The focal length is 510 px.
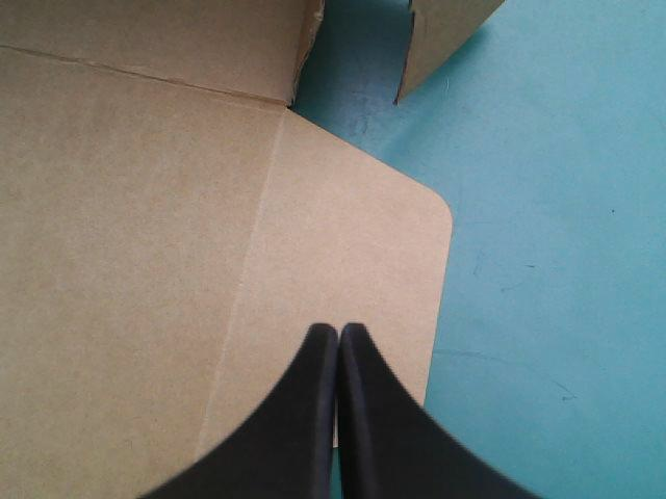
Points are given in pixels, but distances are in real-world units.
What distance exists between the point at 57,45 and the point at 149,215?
10.8 centimetres

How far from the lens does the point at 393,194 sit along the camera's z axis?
26.6 cm

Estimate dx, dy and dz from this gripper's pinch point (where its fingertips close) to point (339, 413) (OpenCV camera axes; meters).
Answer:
(0.000, 0.006, -0.018)

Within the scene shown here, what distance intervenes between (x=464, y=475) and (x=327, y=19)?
0.876 ft

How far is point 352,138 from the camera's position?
0.27 meters

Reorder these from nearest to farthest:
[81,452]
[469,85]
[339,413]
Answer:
[339,413], [81,452], [469,85]

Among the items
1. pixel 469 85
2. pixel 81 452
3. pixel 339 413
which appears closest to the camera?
pixel 339 413

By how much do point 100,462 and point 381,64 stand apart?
23.9 cm

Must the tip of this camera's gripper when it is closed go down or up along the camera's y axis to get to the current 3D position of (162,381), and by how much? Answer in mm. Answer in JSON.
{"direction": "down", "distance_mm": 40}

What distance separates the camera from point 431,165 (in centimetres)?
27.0

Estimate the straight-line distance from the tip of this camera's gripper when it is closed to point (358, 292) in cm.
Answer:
13.2

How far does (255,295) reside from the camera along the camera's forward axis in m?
0.25

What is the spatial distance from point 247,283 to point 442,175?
11.5 centimetres

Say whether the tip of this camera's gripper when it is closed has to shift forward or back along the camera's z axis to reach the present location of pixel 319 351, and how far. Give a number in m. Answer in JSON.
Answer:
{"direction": "back", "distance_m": 0.021}

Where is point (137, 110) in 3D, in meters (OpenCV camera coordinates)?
(-0.102, -0.060, 0.271)

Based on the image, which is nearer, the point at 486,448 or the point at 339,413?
the point at 339,413

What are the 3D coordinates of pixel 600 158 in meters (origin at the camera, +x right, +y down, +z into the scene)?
(0.141, -0.035, 0.272)

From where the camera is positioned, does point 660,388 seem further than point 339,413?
Yes

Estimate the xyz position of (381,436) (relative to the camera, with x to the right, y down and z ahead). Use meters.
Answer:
(0.007, 0.031, 0.075)

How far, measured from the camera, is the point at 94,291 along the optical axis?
0.25 metres

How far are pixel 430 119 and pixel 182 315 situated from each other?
16.2 cm

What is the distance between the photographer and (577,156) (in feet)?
0.89

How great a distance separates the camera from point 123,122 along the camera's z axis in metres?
0.27

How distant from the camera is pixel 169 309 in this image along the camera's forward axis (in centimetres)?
24.8

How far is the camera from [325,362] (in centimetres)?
9.8
